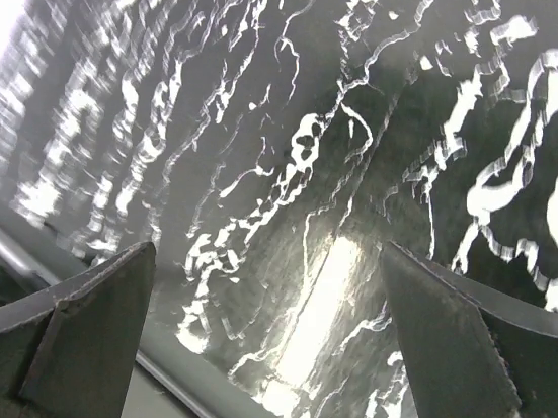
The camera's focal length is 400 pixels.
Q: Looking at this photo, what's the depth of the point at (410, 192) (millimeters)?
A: The point at (410, 192) sits 255 millimeters from the camera.
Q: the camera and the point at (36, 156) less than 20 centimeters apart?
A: no
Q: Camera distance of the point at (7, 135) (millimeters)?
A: From the lens, the point at (7, 135) is about 499 millimeters away.
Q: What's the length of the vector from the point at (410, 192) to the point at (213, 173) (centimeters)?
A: The point at (213, 173) lies at a distance from the point at (410, 192) of about 16.0 centimeters.
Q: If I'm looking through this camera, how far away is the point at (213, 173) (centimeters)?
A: The point at (213, 173) has a depth from the camera of 33.2 centimeters.
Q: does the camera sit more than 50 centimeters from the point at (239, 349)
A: no
